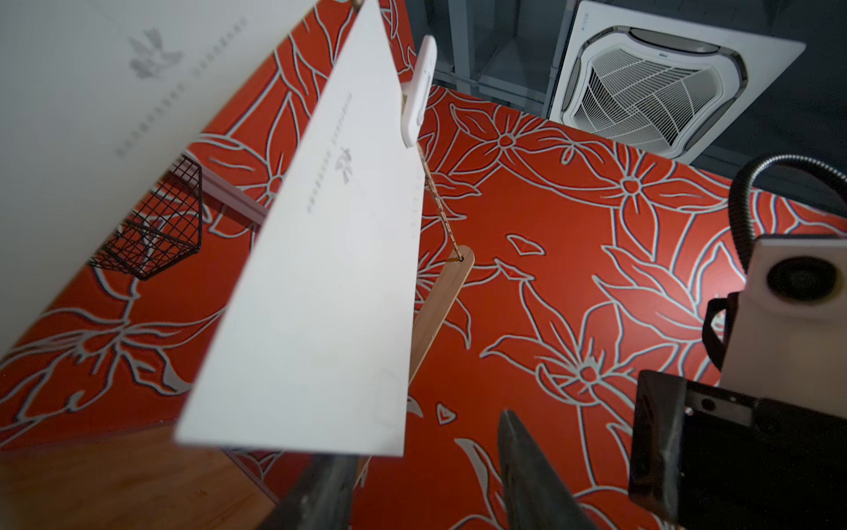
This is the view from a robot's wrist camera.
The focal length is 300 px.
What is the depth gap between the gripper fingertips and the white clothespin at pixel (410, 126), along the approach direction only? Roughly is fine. 0.10 m.
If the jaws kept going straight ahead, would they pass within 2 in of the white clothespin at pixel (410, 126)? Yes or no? No.
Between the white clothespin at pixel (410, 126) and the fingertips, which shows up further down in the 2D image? The fingertips.
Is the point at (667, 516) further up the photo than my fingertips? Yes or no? No.
